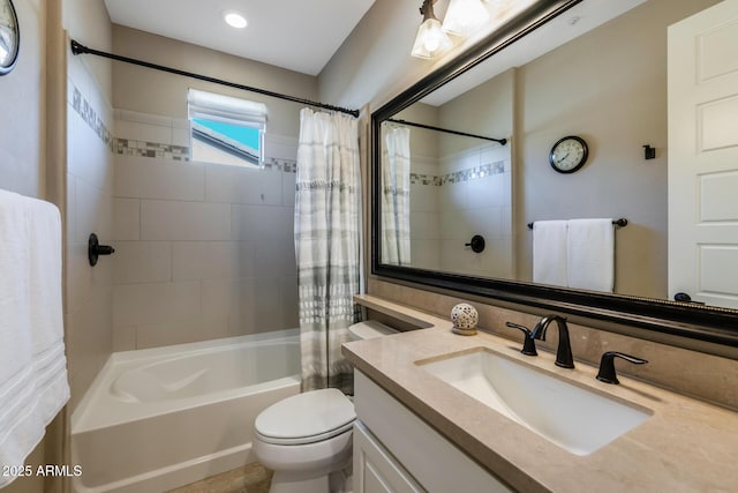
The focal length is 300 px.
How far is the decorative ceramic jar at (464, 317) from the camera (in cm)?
110.6
